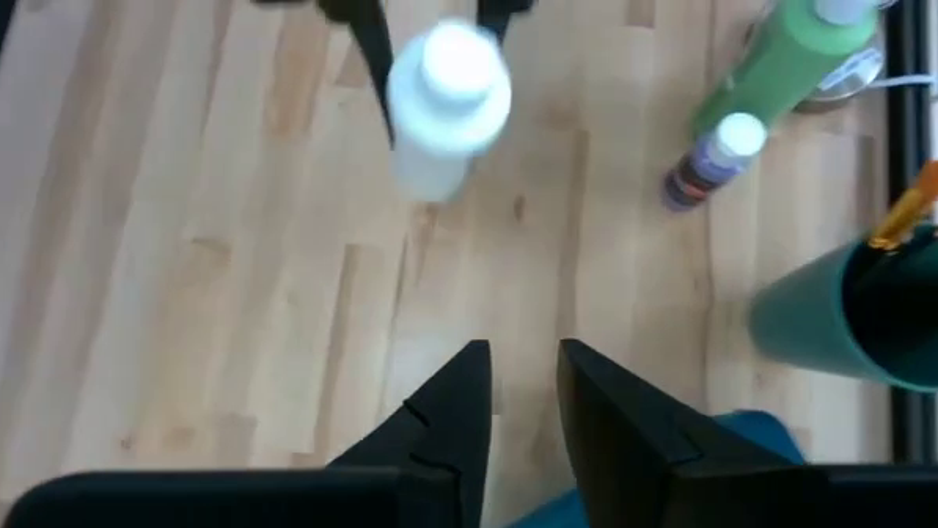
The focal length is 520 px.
Query: In the tool frame, what's the up-or-down component of the offset to the grey white-capped bottle @ <448, 80> from the tool axis?
A) up: 5.8 cm
B) down: 5.8 cm
Result: A
Query: My fingers need to get to the taller green bottle @ <814, 32>. Left or right, up or down, forward or back, by how much each?
A) right: 15.8 cm, down: 8.4 cm, forward: 19.5 cm
B) left: 15.8 cm, up: 8.4 cm, forward: 19.5 cm
C) right: 15.8 cm, up: 8.4 cm, forward: 19.5 cm
D) left: 15.8 cm, down: 8.4 cm, forward: 19.5 cm
Result: C
Query: How far are the tips of the gripper jaws from the teal cup @ <894, 330>?
A) 29.8 cm
B) 62.0 cm
C) 129.0 cm
D) 14.3 cm
Result: A
Query: Which side of the fingers is the grey white-capped bottle @ <448, 80> on, and how far over?
A) right: 2.3 cm
B) left: 2.3 cm
Result: B
Query: State whether the small purple bottle @ <728, 148> appears left or right of the gripper.
A) right
B) left
Result: A
Query: Vertical misalignment, gripper frame, to the small purple bottle @ <728, 148>: how much and which way?
A) down: 2.4 cm
B) up: 2.4 cm
Result: B
Query: how far do the fingers have to go forward to get to the grey white-capped bottle @ <448, 80>
A) 13.1 cm
B) 8.5 cm
C) 5.5 cm
Result: B
